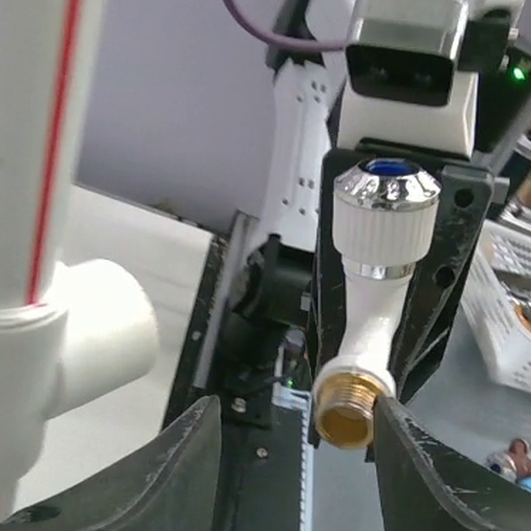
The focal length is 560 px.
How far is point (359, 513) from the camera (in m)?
0.529
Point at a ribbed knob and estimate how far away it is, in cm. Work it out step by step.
Position in the image: (386, 198)
Endpoints: (383, 266), (388, 160)
Span in pixels = √((388 − 383)² + (266 − 160)²) = 106 px
True span ≈ 3.9 cm
Distance from the camera = focal length × true span / span in pixels = 560 × 3.9 / 106 = 20.6 cm
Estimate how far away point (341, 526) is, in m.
0.511
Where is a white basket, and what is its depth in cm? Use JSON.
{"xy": [518, 354], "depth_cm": 71.7}
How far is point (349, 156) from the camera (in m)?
0.240
